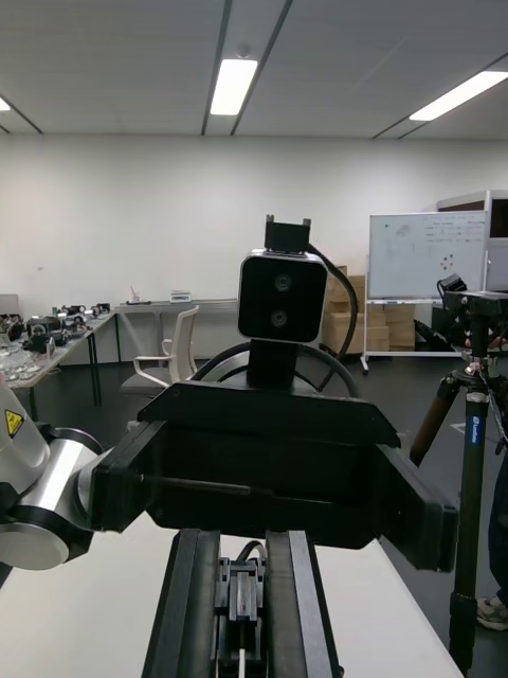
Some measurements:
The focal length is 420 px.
Input: How far would I have to move to get from the surface at column 153, row 113 to the surface at column 137, row 353 in a straight line? Use a full sentence.
Output: Measured point to point, the surface at column 153, row 113 and the surface at column 137, row 353 are 264 centimeters apart.
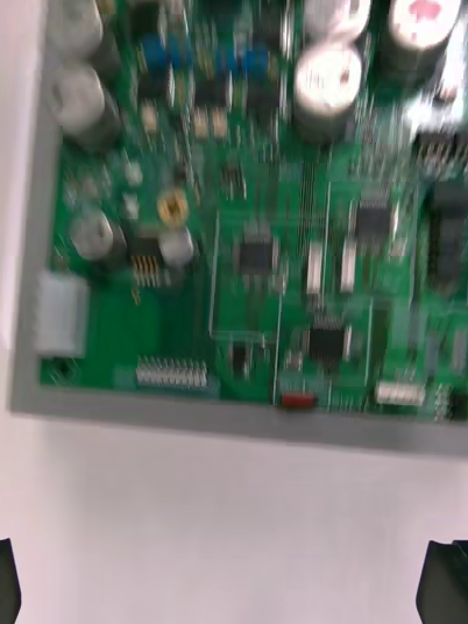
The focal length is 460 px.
Input: How far would I have to move to get from the surface at column 184, row 184 to the surface at column 344, row 275 in a straight line? Use a full sentence.
Output: Measured point to point, the surface at column 184, row 184 and the surface at column 344, row 275 are 6 centimeters apart.
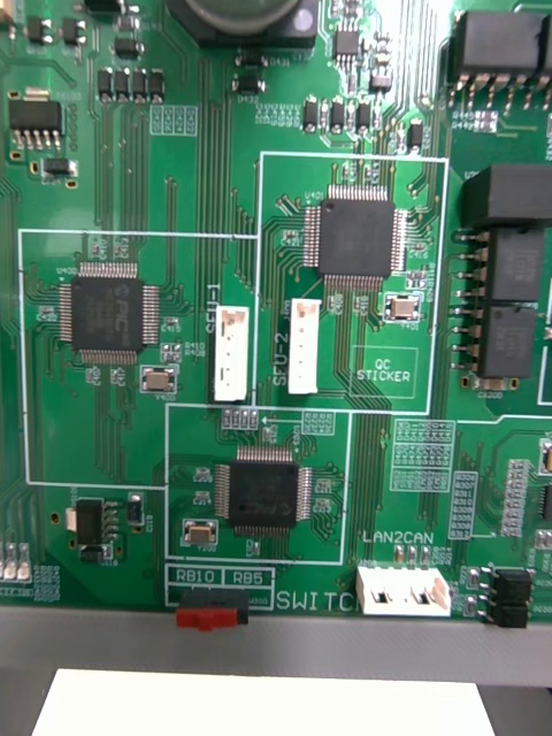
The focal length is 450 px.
Input: How far would I have to move to get from the surface at column 208, row 556 to the surface at column 199, row 142 in a straight line? Use a full sentence.
Output: Measured point to point, the surface at column 208, row 556 and the surface at column 199, row 142 are 6 centimeters apart.
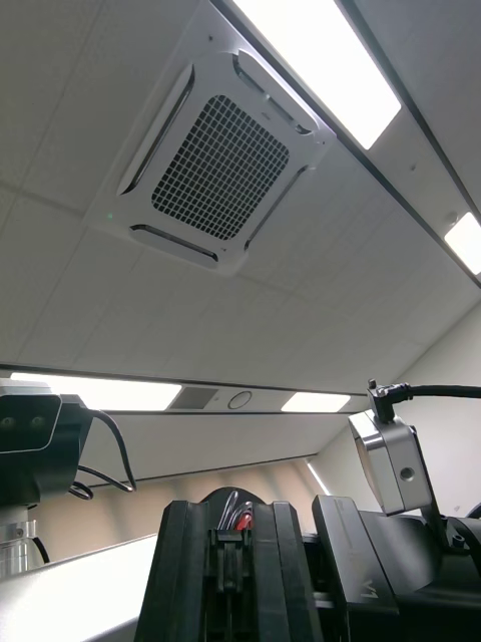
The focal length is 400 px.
Input: How far would I have to move to get from the surface at column 304, row 263 to the surface at column 60, row 600 in a straight line? Use a full sentence.
Output: Measured point to point, the surface at column 304, row 263 and the surface at column 60, row 600 are 234 centimeters apart.
